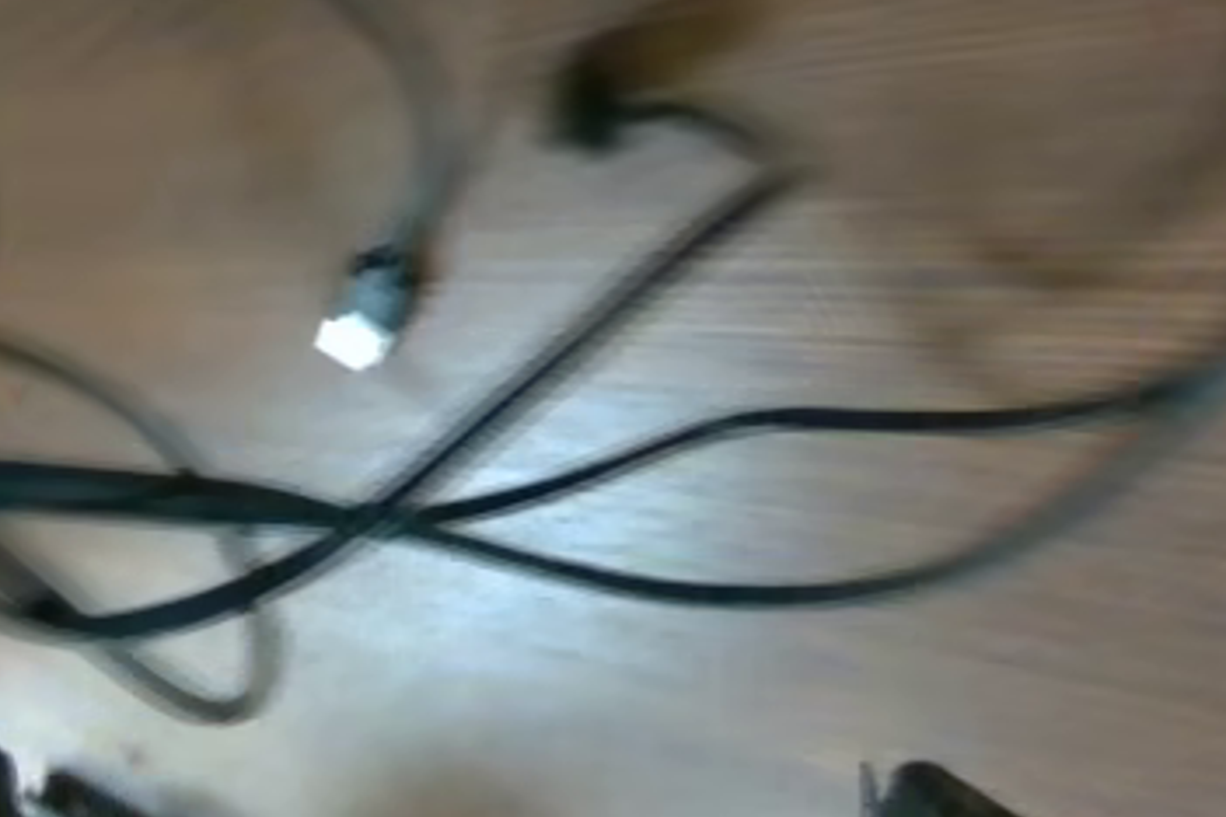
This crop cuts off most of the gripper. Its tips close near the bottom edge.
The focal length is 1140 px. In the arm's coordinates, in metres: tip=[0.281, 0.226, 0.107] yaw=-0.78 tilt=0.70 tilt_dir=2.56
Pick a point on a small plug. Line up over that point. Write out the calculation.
Small plug: pixel (365, 326)
Where the gripper would land: (955, 316)
Gap right in the image ≈ -0.123 m
Gap up in the image ≈ -0.043 m
Image right, in the arm's axes = (cos(yaw), sin(yaw)) = (cos(-0.78), sin(-0.78)) = (0.711, -0.703)
Image up, in the arm's axes = (-sin(yaw), cos(yaw)) = (0.703, 0.711)
Move = gap right * image right + gap up * image up = -0.123 * (0.711, -0.703) + (-0.043) * (0.703, 0.711) = (-0.118, 0.056) m
Goal = tip + move = (0.281, 0.226) + (-0.118, 0.056) = (0.163, 0.282) m
Length of the move = sqrt((-0.118)^2 + 0.056^2) = 0.131 m
Lined up already (within 0.02 m)? 0.131 >= 0.02, so no
